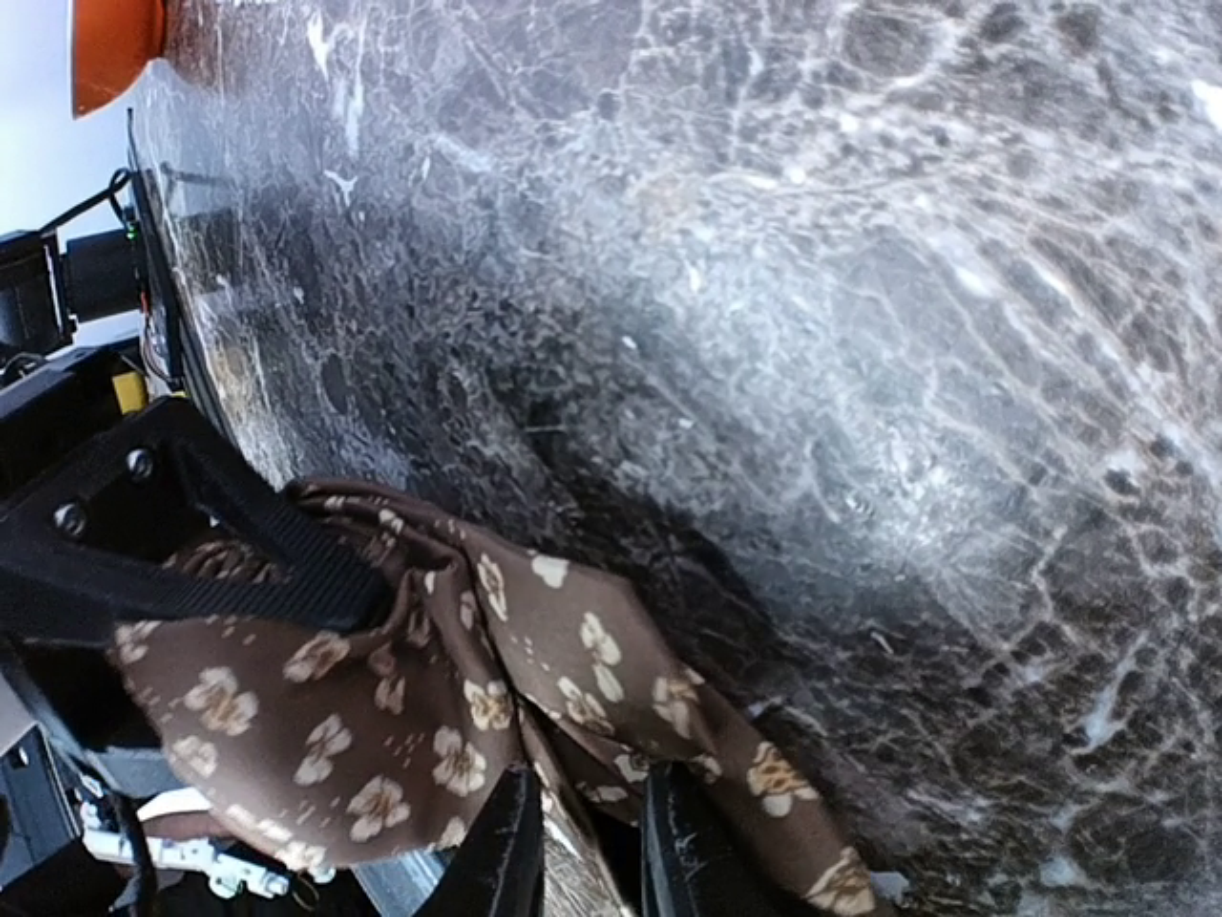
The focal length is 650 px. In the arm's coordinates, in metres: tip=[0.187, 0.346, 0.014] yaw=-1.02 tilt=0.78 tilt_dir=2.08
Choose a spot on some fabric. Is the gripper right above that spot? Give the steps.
Fabric: pixel (350, 749)
Spot straight below the gripper: (612, 778)
Offset right in the image ≈ -0.029 m
Offset up in the image ≈ 0.006 m
Image right, in the arm's axes = (cos(yaw), sin(yaw)) = (cos(-1.02), sin(-1.02)) = (0.523, -0.852)
Image up, in the arm's axes = (-sin(yaw), cos(yaw)) = (0.852, 0.523)
Move = offset right × image right + offset up × image up = -0.029 × (0.523, -0.852) + 0.006 × (0.852, 0.523) = (-0.010, 0.028) m
New position = tip + move = (0.187, 0.346) + (-0.010, 0.028) = (0.177, 0.374) m
Distance to move = √((-0.010)² + 0.028²) = 0.030 m
Lined up (within 0.02 m)? 0.030 ≥ 0.02, so no
